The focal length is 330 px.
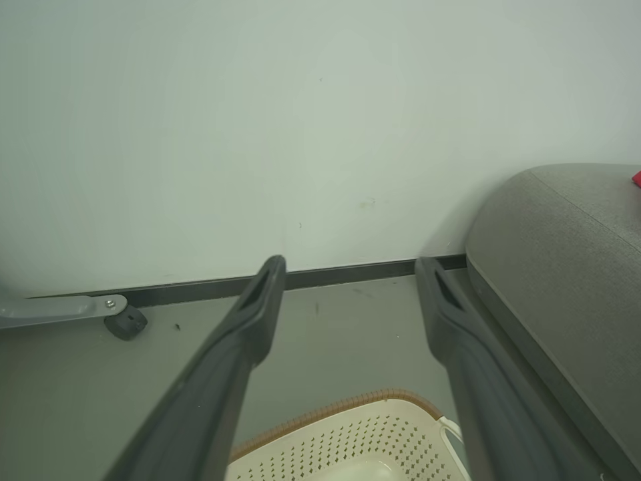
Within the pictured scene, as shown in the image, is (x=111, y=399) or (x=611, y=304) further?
(x=111, y=399)

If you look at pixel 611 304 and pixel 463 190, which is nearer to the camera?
pixel 611 304

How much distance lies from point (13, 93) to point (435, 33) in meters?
0.545

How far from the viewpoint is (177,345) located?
0.578m

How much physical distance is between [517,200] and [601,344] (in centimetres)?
27.3

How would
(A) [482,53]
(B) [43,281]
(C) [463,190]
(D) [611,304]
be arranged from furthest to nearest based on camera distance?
1. (C) [463,190]
2. (B) [43,281]
3. (A) [482,53]
4. (D) [611,304]

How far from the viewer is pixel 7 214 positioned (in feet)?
1.554

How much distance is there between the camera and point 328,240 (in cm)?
65.3

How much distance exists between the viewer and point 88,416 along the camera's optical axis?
0.472m

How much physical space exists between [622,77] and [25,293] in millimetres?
1155

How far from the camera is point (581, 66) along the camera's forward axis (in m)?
0.531

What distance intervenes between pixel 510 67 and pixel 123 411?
81.5cm

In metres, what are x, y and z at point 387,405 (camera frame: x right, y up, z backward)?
(0.086, -0.209, -0.391)

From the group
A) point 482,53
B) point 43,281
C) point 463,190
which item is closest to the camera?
point 482,53

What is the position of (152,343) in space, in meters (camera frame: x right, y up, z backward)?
(-0.291, -0.179, -0.576)

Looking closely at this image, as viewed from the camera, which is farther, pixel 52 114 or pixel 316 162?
pixel 316 162

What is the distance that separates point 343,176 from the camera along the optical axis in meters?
0.571

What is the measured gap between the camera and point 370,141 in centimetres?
54.0

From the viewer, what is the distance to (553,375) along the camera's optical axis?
49.4cm

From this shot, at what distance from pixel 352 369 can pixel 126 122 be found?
0.516m

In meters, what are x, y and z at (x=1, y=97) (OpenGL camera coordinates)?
(-0.374, 0.168, -0.393)

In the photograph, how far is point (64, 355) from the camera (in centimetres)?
54.0

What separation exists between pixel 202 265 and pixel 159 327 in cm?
13.6
